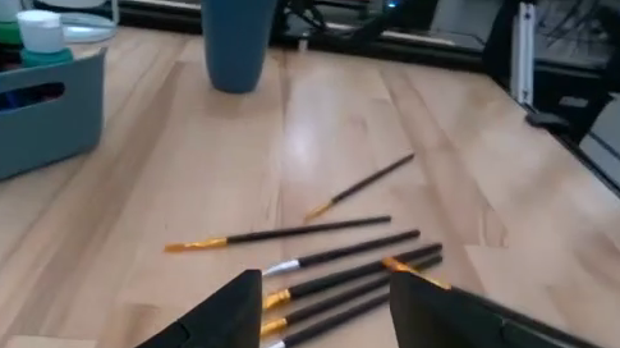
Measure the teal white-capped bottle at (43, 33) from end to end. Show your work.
Real size: about 3.9 cm
Endpoints: (41, 10), (47, 64)
Size in pixels = sqrt((47 - 41)^2 + (64 - 10)^2) = 54 px
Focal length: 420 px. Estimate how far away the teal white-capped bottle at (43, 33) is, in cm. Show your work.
Distance = focal length * real size / size in pixels = 420 * 3.9 / 54 = 30.3 cm
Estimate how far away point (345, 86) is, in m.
0.541
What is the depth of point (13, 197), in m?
0.288
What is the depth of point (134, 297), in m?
0.236
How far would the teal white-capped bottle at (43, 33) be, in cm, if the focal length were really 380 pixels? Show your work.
Distance = focal length * real size / size in pixels = 380 * 3.9 / 54 = 27.4 cm
